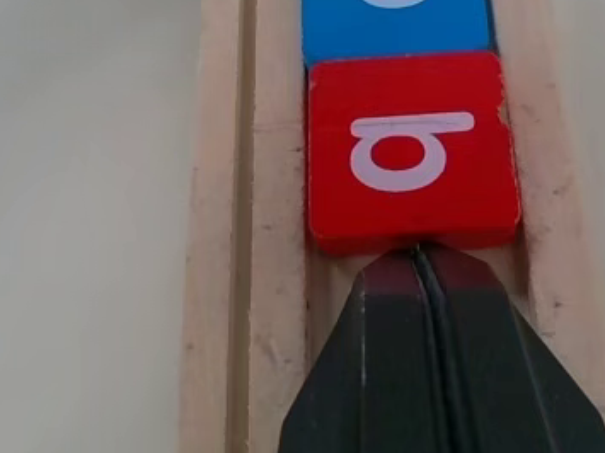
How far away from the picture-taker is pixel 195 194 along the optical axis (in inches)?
4.15

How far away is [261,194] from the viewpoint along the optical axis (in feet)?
0.333

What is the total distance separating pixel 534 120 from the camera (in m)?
0.099

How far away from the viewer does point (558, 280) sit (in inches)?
3.53

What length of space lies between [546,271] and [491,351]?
0.030 meters

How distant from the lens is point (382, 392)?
0.062 meters

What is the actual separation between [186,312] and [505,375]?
0.164ft

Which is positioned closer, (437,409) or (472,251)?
(437,409)

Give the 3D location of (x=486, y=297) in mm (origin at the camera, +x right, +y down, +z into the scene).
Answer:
(22, 8, 77)

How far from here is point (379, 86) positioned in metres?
0.100

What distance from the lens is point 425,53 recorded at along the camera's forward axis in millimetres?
101

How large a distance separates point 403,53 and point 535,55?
0.071ft

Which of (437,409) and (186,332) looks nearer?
(437,409)

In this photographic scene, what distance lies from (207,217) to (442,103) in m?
0.039

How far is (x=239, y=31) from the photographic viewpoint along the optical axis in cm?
11.5

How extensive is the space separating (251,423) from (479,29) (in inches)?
2.62

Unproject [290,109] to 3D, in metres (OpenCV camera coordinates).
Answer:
(-0.002, -0.018, 0.106)

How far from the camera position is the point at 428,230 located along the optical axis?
91 millimetres

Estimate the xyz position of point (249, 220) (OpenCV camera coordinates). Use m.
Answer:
(-0.008, -0.001, 0.102)

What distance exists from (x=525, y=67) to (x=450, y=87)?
0.015m

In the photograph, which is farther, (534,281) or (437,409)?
(534,281)
